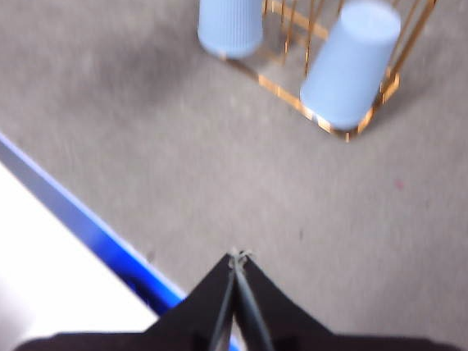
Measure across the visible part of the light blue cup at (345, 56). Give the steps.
Actual size ≈ 6.6 cm
Edge pixels: (323, 45), (383, 76)
Size in the image = √((383 - 323)² + (76 - 45)²) = 68 px
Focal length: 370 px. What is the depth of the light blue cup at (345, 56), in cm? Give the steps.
Depth = focal length × actual size / size in the image = 370 × 6.6 / 68 = 35.9 cm
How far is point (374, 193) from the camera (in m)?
0.420
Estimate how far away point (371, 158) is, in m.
0.438
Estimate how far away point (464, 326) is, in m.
0.362
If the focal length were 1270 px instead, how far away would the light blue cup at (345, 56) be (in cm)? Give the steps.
Depth = focal length × actual size / size in the image = 1270 × 6.6 / 68 = 123.3 cm
